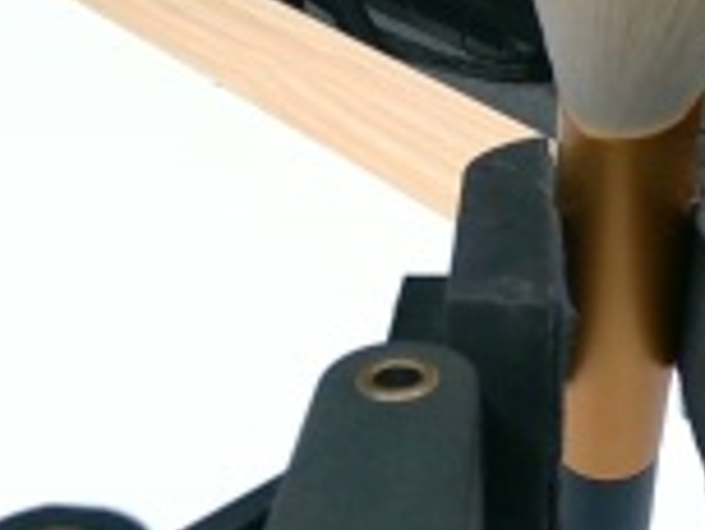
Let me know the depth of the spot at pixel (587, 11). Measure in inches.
3.1
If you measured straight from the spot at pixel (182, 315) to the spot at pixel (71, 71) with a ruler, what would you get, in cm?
17.7
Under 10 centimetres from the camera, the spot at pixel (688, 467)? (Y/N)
N
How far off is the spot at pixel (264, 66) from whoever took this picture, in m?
0.519
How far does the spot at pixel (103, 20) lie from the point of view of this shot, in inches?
20.4
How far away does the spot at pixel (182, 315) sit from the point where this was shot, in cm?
35.9
